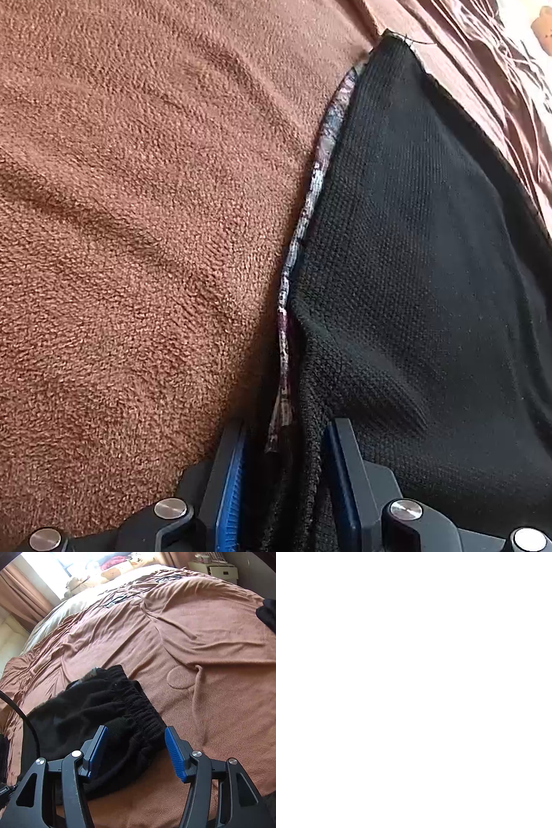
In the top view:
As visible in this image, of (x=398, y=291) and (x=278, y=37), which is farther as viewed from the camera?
(x=278, y=37)

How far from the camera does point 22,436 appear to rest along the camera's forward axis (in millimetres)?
77

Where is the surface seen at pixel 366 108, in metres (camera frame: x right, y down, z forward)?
(0.046, -0.087, 0.198)

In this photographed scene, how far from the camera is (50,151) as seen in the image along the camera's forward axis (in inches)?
4.02

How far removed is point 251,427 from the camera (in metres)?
0.115

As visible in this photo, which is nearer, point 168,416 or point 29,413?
point 29,413

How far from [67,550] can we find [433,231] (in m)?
0.196

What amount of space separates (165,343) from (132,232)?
0.106 feet

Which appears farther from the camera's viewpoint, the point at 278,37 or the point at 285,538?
the point at 278,37

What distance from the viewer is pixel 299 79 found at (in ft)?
0.637

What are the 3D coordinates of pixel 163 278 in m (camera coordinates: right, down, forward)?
(-0.032, 0.000, 0.114)

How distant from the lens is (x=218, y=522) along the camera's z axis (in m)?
0.067

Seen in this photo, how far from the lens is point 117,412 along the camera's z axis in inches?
3.64

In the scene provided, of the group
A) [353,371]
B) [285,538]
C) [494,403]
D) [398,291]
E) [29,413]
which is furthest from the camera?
[494,403]

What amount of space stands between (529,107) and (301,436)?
0.610 m

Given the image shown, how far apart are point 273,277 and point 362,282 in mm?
33

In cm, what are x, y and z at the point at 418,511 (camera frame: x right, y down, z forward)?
(2.8, 4.5, 6.7)

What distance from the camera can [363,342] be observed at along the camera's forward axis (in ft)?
0.453

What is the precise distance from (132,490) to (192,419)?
26 millimetres

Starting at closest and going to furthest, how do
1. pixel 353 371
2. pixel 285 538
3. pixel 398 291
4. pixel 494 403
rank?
pixel 285 538 < pixel 353 371 < pixel 398 291 < pixel 494 403

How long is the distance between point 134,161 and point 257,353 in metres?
0.071

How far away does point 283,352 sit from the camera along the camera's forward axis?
12.3cm

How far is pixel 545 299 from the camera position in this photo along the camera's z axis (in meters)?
0.284
